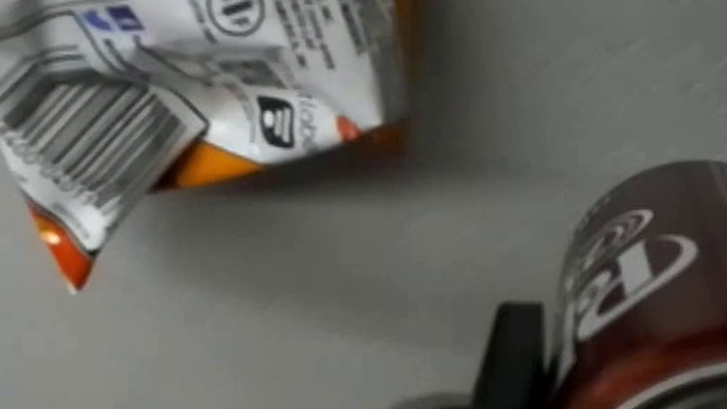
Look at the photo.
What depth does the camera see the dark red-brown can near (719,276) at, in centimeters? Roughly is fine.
The camera is separated from the dark red-brown can near (719,276) by 14 centimeters.
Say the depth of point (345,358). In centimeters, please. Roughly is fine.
Point (345,358) lies at roughly 26 centimeters from the camera.
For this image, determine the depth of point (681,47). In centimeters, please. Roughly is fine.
Point (681,47) sits 22 centimeters from the camera.
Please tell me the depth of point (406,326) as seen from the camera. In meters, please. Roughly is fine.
The estimated depth of point (406,326) from the camera is 0.26 meters.
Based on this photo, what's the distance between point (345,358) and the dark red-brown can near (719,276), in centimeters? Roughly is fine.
distance from point (345,358) to the dark red-brown can near (719,276) is roughly 14 centimeters
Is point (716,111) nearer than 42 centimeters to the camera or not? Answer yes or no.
Yes
